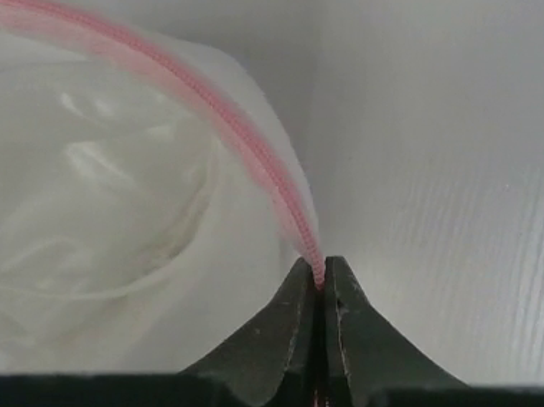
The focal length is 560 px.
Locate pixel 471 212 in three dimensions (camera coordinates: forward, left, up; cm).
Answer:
(24.1, -8.8, -0.4)

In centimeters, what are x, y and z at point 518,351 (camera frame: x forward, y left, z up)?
(24.2, -11.1, -6.7)

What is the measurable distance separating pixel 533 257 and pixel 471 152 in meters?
0.05

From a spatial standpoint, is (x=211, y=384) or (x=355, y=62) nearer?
(x=211, y=384)

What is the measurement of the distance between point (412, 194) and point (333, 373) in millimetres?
182

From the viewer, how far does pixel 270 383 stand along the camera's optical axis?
7.3cm

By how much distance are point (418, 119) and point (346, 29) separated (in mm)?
52

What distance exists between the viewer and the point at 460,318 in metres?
0.25

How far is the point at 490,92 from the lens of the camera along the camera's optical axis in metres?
0.23

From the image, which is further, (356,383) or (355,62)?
(355,62)

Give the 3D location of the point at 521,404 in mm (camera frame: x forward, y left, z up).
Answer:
(32, -15, -12)

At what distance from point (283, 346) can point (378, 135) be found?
0.574 ft

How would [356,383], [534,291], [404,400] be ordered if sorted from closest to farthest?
[404,400] → [356,383] → [534,291]

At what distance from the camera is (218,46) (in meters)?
0.27

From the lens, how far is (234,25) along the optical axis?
0.26 m

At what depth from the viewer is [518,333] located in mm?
241

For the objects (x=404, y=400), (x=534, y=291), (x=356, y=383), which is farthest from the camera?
(x=534, y=291)

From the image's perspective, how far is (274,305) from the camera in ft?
0.36

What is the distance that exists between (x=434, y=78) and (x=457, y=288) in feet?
0.31

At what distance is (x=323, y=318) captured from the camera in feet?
0.35

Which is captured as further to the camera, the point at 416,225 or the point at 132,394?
the point at 416,225

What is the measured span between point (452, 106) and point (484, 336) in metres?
0.10

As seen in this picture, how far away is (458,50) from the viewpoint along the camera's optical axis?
235mm
